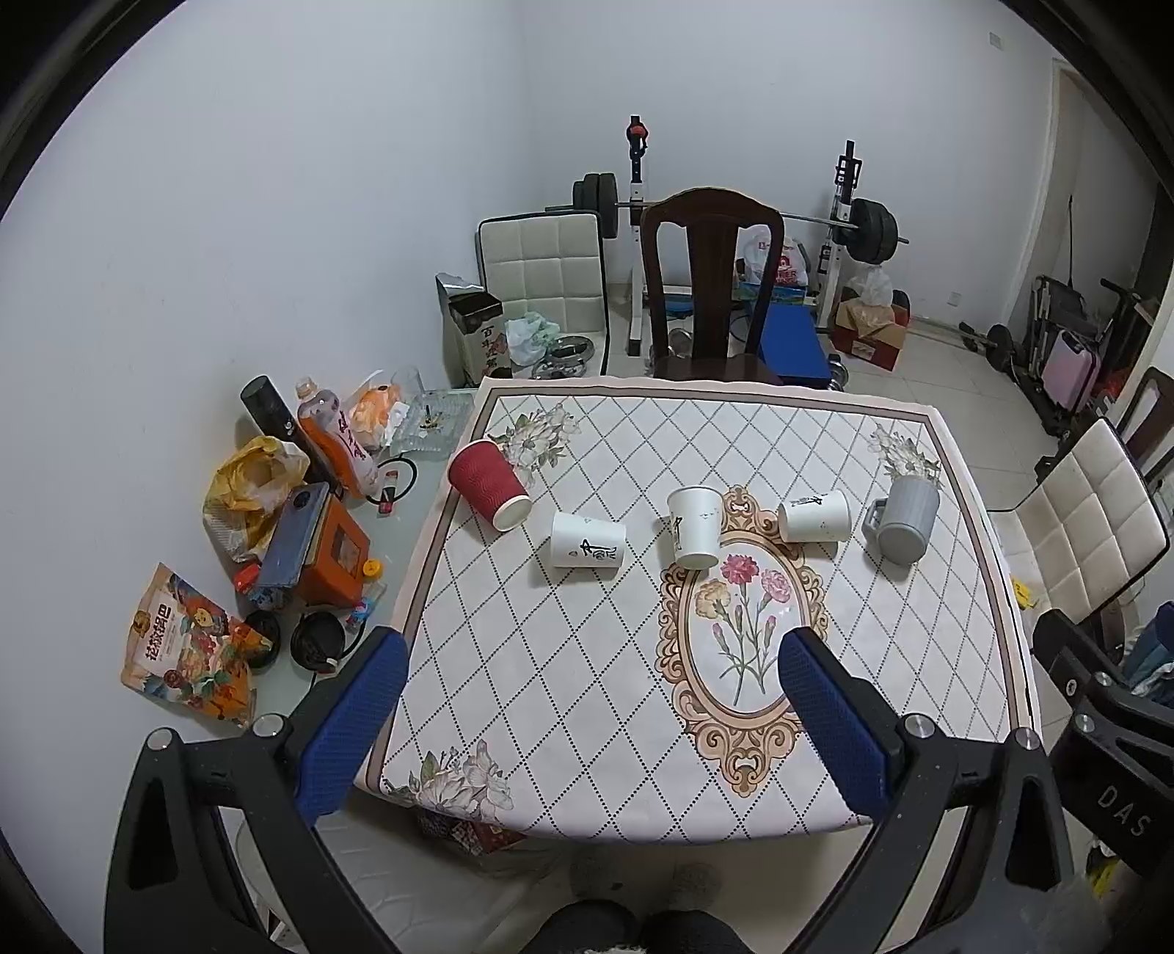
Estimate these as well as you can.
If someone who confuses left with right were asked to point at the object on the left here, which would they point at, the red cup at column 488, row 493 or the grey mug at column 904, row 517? the grey mug
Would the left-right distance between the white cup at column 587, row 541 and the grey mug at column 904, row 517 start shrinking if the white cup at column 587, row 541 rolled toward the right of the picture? yes
